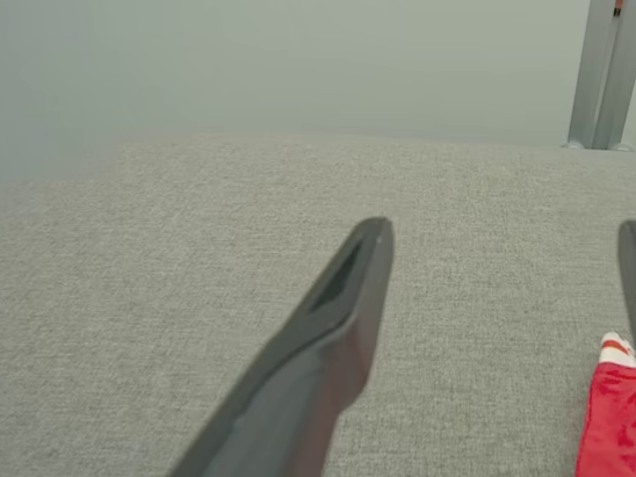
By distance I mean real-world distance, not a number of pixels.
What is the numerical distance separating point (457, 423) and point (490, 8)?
577 millimetres

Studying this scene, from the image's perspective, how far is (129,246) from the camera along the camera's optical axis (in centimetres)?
35.1

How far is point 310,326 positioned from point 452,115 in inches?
27.60

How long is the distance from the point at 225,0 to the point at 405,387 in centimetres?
62.0

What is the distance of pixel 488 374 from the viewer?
0.774ft

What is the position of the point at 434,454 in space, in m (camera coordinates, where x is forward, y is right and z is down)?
(0.212, 0.043, 0.082)

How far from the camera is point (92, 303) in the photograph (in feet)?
1.023

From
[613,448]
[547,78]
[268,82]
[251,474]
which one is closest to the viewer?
[251,474]

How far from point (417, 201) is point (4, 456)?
230mm

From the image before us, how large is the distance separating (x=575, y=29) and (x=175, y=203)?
1.724 feet

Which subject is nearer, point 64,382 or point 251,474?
point 251,474

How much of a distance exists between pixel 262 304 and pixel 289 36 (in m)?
0.525

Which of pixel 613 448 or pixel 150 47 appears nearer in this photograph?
pixel 613 448

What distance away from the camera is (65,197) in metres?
0.415

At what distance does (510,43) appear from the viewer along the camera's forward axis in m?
0.663

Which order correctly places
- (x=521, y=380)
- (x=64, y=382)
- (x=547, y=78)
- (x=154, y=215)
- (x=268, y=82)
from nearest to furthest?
(x=521, y=380) → (x=64, y=382) → (x=154, y=215) → (x=547, y=78) → (x=268, y=82)

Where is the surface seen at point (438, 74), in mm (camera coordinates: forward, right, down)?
(710, 152, -214)

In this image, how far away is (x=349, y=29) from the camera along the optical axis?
707 millimetres

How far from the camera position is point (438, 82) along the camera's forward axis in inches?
28.22

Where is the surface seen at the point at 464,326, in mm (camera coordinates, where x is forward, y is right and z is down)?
(260, 68, 42)

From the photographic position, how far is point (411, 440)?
218 millimetres

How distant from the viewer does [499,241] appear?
30.9 cm
